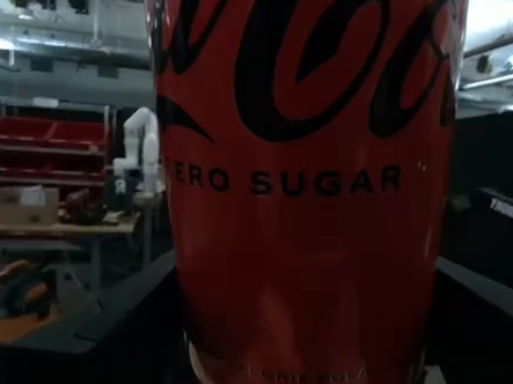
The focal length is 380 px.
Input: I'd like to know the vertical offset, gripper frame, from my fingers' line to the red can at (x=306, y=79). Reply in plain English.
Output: You need 5 centimetres up.
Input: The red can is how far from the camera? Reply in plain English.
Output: Somewhere near 6 centimetres.
